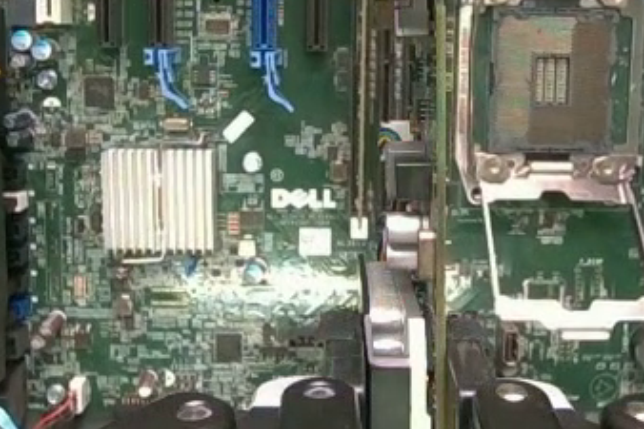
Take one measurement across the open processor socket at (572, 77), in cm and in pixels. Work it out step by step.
Actual size ≈ 7.6 cm
Edge pixels: (458, 76), (641, 79)
Size in the image = √((641 - 458)² + (79 - 76)²) = 183 px
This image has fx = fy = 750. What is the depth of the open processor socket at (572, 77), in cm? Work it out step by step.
Distance from the camera = focal length × actual size / size in the image = 750 × 7.6 / 183 = 31.1 cm
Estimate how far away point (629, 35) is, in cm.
30.5
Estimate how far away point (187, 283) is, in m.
0.310
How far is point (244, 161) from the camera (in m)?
0.305
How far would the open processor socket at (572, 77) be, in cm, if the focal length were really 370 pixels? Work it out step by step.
Distance from the camera = focal length × actual size / size in the image = 370 × 7.6 / 183 = 15.4 cm
